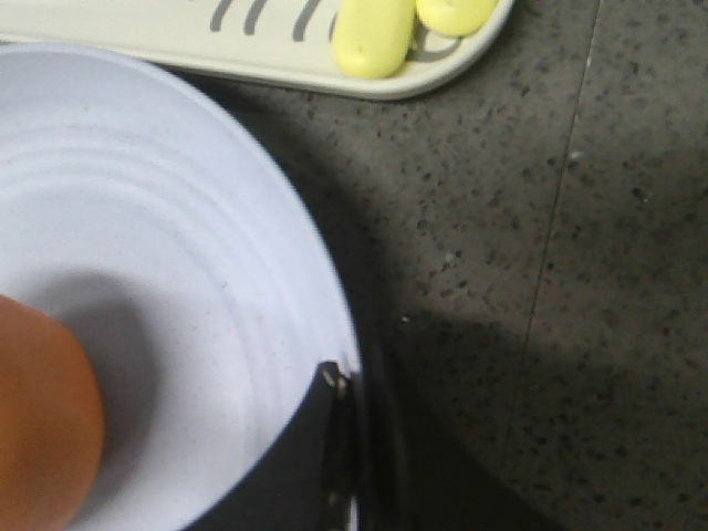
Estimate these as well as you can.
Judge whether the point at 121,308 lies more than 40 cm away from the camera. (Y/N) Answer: N
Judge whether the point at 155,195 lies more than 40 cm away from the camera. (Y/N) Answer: N
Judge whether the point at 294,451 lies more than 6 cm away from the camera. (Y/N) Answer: Y
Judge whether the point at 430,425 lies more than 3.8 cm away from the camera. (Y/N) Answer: Y
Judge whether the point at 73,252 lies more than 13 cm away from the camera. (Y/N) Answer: Y
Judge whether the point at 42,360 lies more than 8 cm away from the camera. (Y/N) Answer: Y
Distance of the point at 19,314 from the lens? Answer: 14 cm
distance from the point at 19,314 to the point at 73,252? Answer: 3 cm
